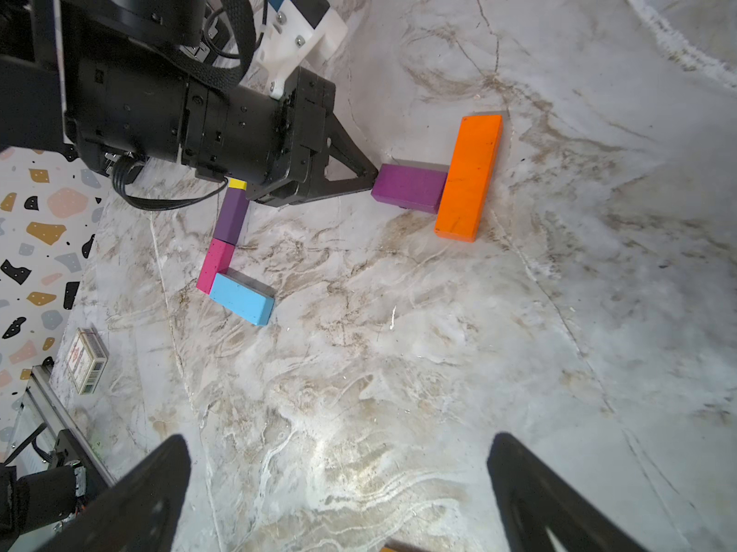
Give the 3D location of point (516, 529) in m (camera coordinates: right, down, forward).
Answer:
(0.039, 0.063, 0.087)

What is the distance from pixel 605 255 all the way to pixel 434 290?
10.6 cm

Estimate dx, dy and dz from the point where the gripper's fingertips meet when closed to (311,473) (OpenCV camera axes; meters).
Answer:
(-0.042, 0.108, 0.168)

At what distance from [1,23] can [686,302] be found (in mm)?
353

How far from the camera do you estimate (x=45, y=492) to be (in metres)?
0.363

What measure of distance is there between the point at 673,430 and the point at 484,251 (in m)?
0.133

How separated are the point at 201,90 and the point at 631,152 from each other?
26.4cm

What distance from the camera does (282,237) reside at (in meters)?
0.327

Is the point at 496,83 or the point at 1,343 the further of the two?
the point at 1,343

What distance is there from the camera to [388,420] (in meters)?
0.244

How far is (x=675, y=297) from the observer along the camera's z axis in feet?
0.623

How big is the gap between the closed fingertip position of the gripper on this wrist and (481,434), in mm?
155

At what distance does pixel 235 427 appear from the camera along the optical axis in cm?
30.9

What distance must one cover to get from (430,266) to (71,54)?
239 millimetres

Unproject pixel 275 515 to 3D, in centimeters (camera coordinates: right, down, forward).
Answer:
(-8.4, 19.9, 27.1)

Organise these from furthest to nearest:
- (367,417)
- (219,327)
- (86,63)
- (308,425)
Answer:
(219,327) → (308,425) → (367,417) → (86,63)

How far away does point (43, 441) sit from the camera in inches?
18.78

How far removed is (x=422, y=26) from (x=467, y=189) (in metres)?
0.173

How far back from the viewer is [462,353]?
0.757 feet

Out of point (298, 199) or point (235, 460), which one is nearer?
point (298, 199)

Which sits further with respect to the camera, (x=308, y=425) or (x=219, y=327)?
(x=219, y=327)

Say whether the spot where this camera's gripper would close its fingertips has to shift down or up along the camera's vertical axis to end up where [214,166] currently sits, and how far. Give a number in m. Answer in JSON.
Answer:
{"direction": "up", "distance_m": 0.115}

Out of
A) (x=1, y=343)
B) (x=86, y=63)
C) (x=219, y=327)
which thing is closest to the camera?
(x=86, y=63)

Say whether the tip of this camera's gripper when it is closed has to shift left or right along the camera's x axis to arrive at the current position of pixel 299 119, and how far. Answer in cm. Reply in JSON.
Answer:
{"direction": "left", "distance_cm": 3.5}

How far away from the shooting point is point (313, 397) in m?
0.275

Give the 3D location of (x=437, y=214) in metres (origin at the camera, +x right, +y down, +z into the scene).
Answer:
(0.054, -0.046, 0.254)

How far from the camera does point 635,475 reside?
0.183m
